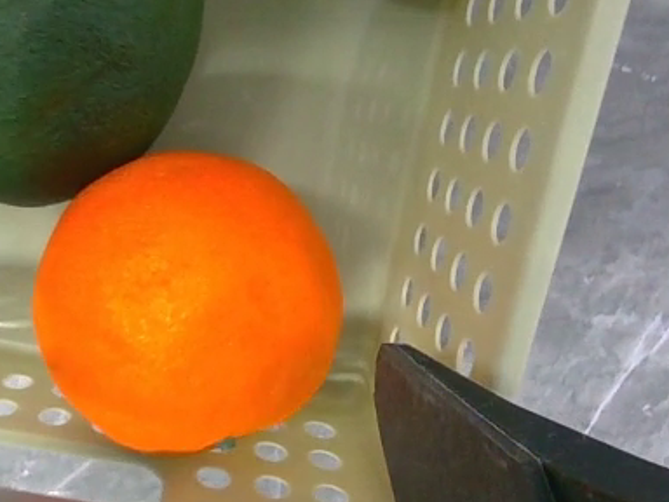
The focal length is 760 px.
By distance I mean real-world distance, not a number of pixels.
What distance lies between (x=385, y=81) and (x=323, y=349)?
84mm

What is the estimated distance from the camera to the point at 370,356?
23.9cm

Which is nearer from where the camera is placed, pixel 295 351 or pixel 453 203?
pixel 295 351

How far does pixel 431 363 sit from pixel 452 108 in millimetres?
92

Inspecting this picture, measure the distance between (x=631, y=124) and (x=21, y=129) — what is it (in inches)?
6.61

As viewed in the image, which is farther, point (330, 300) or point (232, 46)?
point (232, 46)

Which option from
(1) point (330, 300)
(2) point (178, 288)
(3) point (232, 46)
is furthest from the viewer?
(3) point (232, 46)

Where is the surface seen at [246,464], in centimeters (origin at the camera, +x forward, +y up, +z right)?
(19.4, -5.5, -2.3)

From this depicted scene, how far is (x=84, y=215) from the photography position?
16.3 cm

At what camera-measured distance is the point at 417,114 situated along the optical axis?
223 millimetres

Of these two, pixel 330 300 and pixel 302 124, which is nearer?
pixel 330 300

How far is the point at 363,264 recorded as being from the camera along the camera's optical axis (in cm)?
23.2

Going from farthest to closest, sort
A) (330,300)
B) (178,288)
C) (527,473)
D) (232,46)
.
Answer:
(232,46), (330,300), (178,288), (527,473)

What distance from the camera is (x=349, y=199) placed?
0.227 metres

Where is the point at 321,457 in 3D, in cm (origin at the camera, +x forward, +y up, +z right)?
(20.7, -5.6, -0.4)

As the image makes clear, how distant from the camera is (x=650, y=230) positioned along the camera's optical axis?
0.790ft

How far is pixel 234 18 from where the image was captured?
0.210 metres

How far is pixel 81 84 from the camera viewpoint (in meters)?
0.158

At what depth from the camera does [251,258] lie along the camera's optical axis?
16.0cm

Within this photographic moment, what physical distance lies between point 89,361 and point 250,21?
0.107m

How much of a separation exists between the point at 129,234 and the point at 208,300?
22 mm

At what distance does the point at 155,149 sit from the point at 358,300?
0.249 feet

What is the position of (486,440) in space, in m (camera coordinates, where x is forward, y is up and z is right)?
(0.099, -0.023, 0.018)
